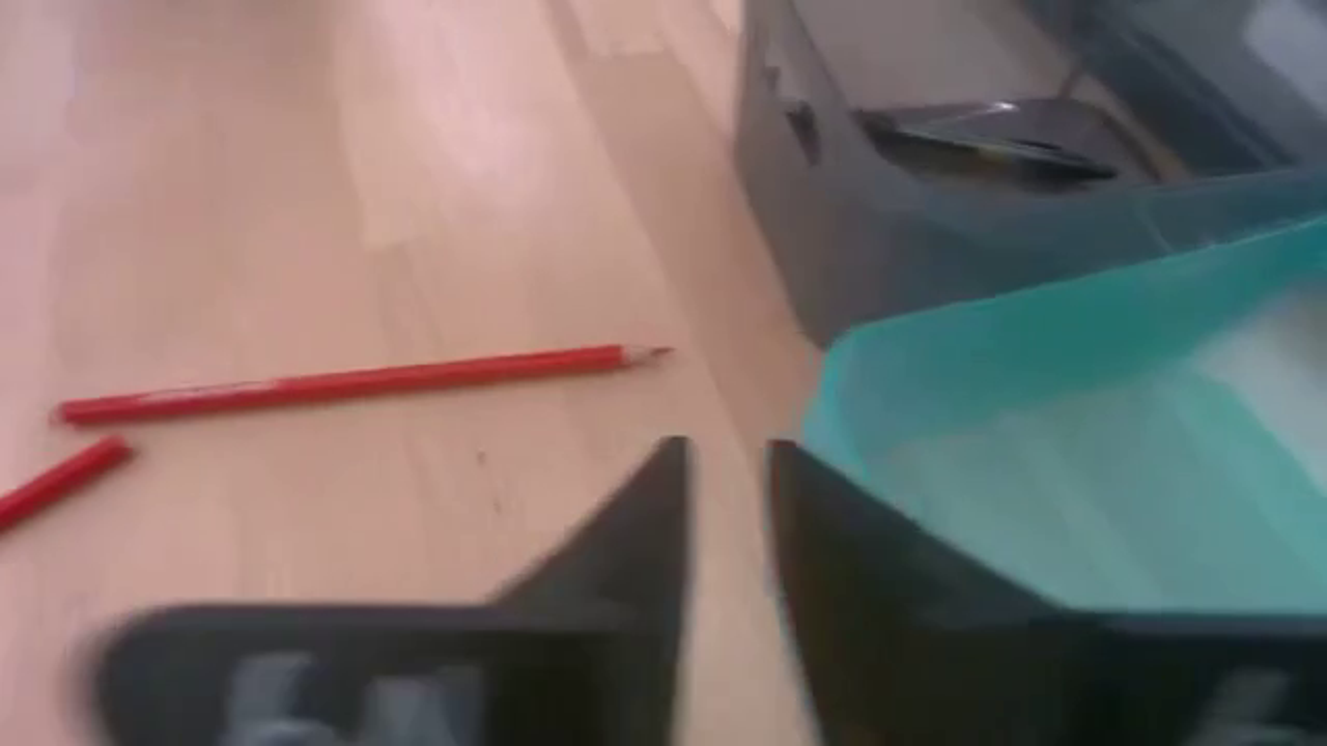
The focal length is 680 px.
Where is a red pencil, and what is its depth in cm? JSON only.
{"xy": [301, 390], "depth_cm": 19.8}
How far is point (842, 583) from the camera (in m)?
0.07
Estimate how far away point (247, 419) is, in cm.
19.5
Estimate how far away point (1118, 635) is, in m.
0.04
